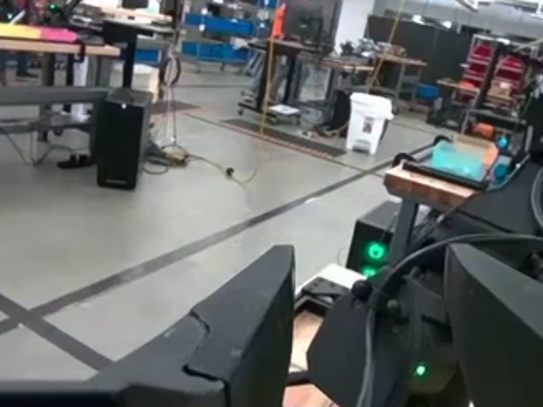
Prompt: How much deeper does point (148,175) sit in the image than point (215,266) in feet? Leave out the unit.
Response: 3.8

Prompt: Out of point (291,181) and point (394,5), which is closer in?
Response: point (291,181)

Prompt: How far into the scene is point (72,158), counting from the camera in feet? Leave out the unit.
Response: 13.2

